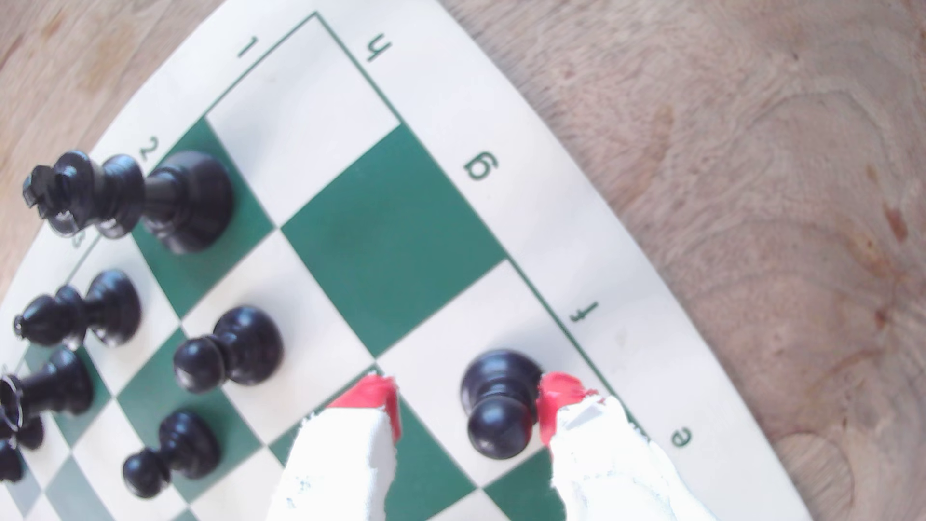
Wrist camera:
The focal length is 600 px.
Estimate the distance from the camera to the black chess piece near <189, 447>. 12.4 cm, roughly.
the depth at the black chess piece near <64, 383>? The black chess piece near <64, 383> sits about 12.4 cm away.
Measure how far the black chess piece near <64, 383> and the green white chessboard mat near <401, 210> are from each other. Just about 11.2 cm.
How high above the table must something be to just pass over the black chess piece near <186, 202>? It reaches 6.1 cm.
